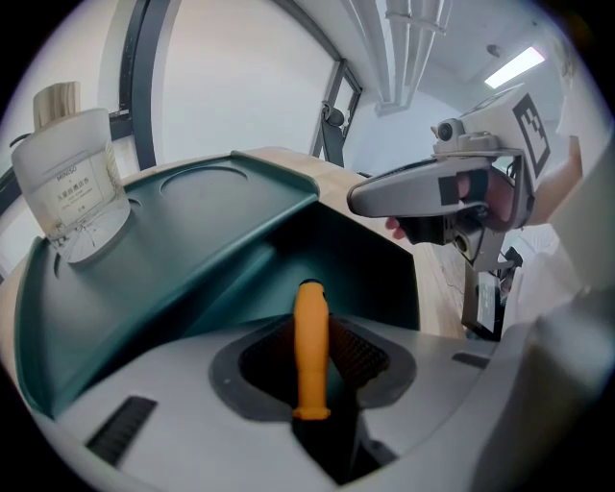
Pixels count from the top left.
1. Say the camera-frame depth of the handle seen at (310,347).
Looks like 3.3 inches.
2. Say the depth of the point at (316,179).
Looks like 15.3 inches.
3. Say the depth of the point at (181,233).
Looks like 2.7 inches.
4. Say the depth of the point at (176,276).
Looks like 2.0 inches.
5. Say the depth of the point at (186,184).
Looks like 4.0 inches.
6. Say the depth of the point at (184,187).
Looks like 3.8 inches.
